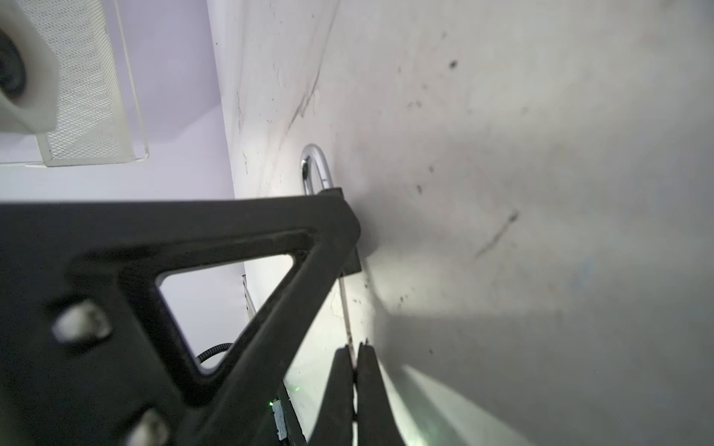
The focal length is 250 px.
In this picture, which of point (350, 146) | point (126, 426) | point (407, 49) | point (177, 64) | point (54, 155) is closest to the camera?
point (126, 426)

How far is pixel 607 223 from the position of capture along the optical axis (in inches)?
1.46

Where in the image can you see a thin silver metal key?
[346,309]

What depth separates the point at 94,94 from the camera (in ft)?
0.966

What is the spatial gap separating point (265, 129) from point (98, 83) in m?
0.266

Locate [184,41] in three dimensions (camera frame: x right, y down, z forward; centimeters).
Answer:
(-28.8, -28.0, 42.8)

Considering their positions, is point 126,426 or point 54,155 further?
point 54,155

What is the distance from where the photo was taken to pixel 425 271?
71mm

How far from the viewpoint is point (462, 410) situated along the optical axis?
0.218 ft

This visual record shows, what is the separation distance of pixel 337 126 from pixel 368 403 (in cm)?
8.7

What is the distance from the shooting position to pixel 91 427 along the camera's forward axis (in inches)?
1.49

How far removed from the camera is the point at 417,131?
6.5 cm

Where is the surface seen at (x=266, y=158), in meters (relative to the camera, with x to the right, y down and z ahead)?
(-0.072, -0.045, 0.210)

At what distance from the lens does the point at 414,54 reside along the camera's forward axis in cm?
6.1

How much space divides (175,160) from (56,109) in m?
0.185

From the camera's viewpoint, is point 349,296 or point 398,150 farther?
point 349,296

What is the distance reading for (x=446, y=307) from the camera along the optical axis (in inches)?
2.61

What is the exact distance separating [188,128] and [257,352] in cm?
51.8
